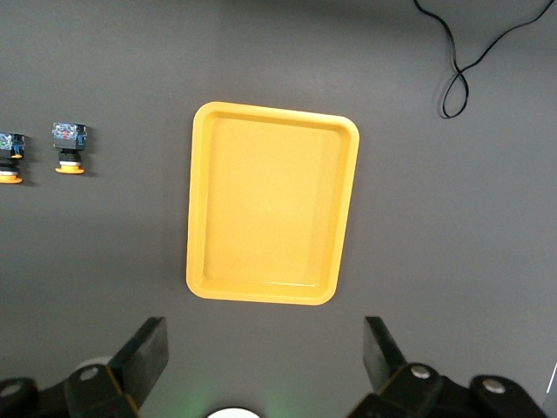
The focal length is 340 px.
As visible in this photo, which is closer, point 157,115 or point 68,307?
point 157,115

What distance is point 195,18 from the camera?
0.515 metres

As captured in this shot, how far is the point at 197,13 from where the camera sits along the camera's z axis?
20.19 inches

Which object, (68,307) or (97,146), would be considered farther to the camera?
(68,307)

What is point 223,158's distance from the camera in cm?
56.3

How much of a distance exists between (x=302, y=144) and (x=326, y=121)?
2.22 inches

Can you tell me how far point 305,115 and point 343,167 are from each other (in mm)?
108

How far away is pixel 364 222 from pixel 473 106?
0.896ft

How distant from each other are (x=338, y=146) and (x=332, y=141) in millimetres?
15

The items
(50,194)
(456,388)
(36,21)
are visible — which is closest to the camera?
(456,388)

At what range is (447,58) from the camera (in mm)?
554

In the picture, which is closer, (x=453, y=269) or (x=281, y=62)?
(x=281, y=62)

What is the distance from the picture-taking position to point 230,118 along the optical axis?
1.799 ft

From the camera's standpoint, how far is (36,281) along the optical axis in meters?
0.595

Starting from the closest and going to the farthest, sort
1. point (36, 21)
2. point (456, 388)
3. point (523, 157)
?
point (456, 388) → point (36, 21) → point (523, 157)

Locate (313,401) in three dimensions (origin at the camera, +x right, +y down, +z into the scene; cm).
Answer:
(6.8, 39.9, 69.7)

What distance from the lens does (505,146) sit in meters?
0.596

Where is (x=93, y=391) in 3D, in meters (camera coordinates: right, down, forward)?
(-0.054, 0.052, 0.096)

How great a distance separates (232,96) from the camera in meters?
0.545

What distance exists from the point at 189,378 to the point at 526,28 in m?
0.871

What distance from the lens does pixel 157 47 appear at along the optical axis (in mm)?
520

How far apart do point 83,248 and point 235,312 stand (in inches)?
11.51

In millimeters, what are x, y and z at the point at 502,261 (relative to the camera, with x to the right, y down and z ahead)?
(432, 100, 651)
